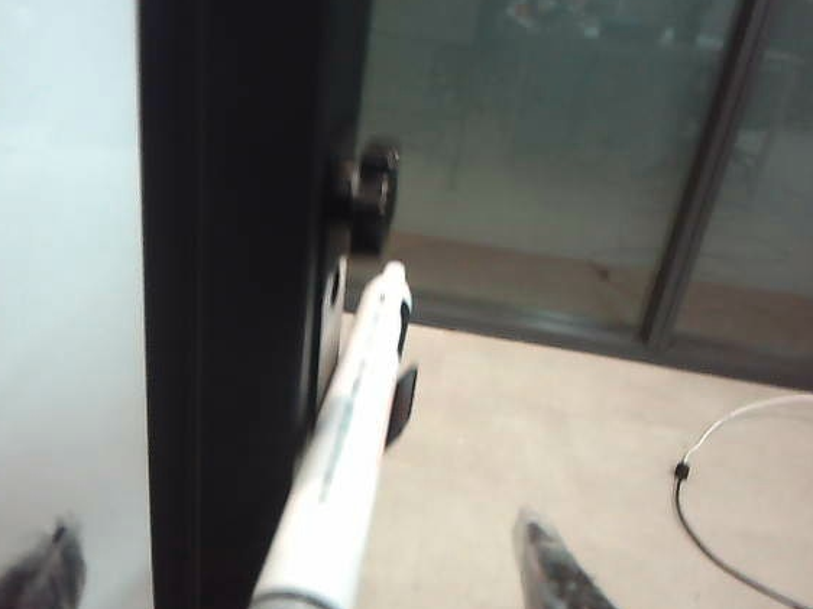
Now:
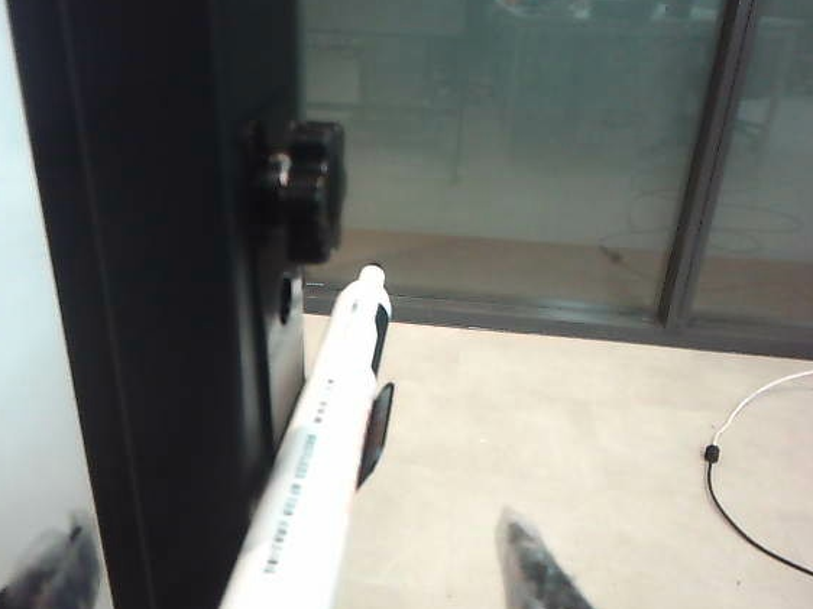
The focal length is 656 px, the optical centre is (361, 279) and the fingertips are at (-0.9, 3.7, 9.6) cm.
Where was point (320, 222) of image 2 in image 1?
[380, 225]
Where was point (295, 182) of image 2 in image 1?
[364, 194]
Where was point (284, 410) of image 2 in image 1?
[323, 382]
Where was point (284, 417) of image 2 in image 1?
[323, 388]
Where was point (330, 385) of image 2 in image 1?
[363, 364]
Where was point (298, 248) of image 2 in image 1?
[357, 244]
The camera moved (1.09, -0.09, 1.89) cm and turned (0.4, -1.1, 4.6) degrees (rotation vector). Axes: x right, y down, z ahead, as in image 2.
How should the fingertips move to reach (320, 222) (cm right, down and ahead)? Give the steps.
Match in image 1: (380, 225)
Lens distortion: small
Without the rotation = (380, 225) rotated by (-0.4, 1.1, -4.6) degrees = (388, 228)
Disparity in x = 388 − 320 = 68 px
Pixels from centre = 388 − 361 = 27 px
Depth = (focal length × move right − pixels from centre × move ahead) ÷ disparity = (656 × 1.09 − 27 × 1.89) ÷ 68 = (715.04 − 51.03) ÷ 68 = 664.01 ÷ 68 = 9.8 cm
Right of the camera = (x − centre x) × depth ÷ focal length = (320 − 361) × 9.8 ÷ 656 = -0.6 cm
Down from the camera = (y − centre y) × depth ÷ focal length = (222 − 279) × 9.8 ÷ 656 = -0.9 cm
From the fingertips = (right, down, depth) − fingertips = (-0.6, -0.9, 9.8) − (-0.9, 3.7, 9.6) = (0.3, -4.6, 0.2) cm
If I closed now, would that point be between the fingertips? no
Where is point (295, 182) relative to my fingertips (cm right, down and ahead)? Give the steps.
Match in image 1: (364, 194)
Lens distortion: small
Without the rotation = (364, 194) rotated by (-0.4, 1.1, -4.6) degrees = (370, 198)
Disparity in x = 370 − 295 = 75 px
Pixels from centre = 370 − 361 = 9 px
Depth = (focal length × move right − pixels from centre × move ahead) ÷ disparity = (656 × 1.09 − 9 × 1.89) ÷ 75 = (715.04 − 17.01) ÷ 75 = 698.03 ÷ 75 = 9.3 cm
Right of the camera = (x − centre x) × depth ÷ focal length = (295 − 361) × 9.3 ÷ 656 = -0.9 cm
Down from the camera = (y − centre y) × depth ÷ focal length = (182 − 279) × 9.3 ÷ 656 = -1.4 cm
From the fingertips = (right, down, depth) − fingertips = (-0.9, -1.4, 9.3) − (-0.9, 3.7, 9.6) = (0.0, -5.1, -0.3) cm
If I closed now, would that point be between the fingertips? no
